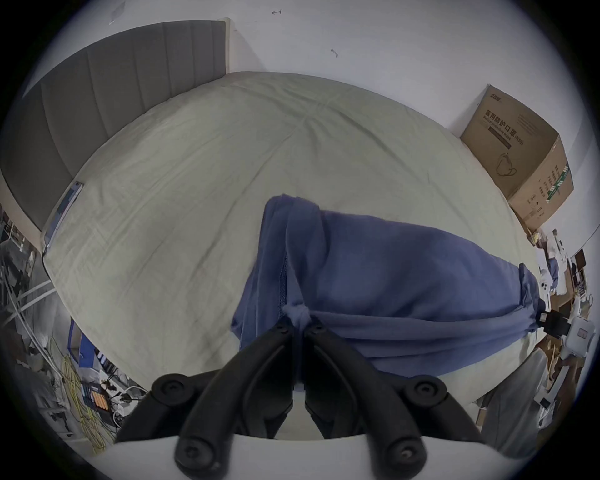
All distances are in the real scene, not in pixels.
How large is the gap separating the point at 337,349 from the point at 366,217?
14.0 centimetres

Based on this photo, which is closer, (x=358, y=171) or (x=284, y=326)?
(x=284, y=326)

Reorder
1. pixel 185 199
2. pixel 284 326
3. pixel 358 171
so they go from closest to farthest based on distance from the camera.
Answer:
1. pixel 284 326
2. pixel 185 199
3. pixel 358 171

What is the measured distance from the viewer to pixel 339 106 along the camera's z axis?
14.99 inches

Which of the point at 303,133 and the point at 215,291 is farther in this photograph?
the point at 303,133

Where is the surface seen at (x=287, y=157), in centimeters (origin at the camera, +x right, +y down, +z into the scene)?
(-1.7, -10.9, 21.7)

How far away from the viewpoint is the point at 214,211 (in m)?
0.16

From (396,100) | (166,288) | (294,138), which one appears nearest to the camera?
(166,288)

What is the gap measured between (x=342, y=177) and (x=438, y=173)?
10.05 inches

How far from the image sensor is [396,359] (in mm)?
114

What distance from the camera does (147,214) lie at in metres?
0.15

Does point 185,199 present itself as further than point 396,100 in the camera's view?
No

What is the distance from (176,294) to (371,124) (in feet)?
1.55

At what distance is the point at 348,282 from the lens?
0.14 m

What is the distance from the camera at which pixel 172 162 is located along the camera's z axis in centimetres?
19.7

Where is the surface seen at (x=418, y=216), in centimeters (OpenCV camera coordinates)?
(15.5, -3.2, 19.9)

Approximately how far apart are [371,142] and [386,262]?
0.25m

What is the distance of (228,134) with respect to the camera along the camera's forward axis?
0.784 ft

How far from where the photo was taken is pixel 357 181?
21.2 cm

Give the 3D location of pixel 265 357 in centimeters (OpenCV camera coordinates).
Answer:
(-1.5, 5.0, 6.5)

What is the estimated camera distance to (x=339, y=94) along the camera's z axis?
0.48m

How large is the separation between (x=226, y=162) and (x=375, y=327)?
0.24 m

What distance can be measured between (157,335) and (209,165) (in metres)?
0.20
